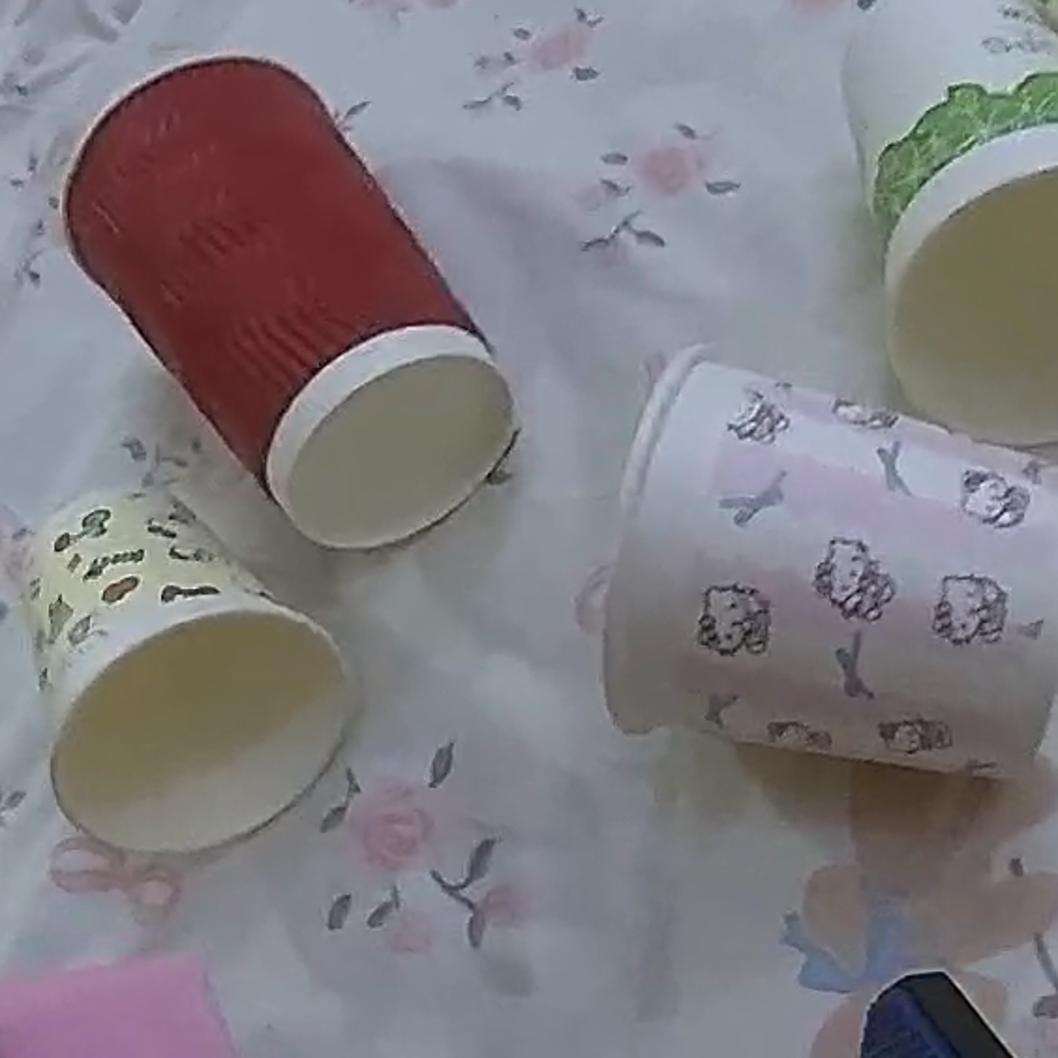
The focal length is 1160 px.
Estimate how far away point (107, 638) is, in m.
0.234
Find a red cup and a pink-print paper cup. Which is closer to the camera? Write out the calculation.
Red cup: pixel (224, 205), depth: about 26.4 cm
Pink-print paper cup: pixel (839, 578), depth: about 16.2 cm
Depths: 16.2 < 26.4
Closer to the camera: pink-print paper cup
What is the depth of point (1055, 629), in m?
0.151
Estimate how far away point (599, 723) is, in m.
0.242
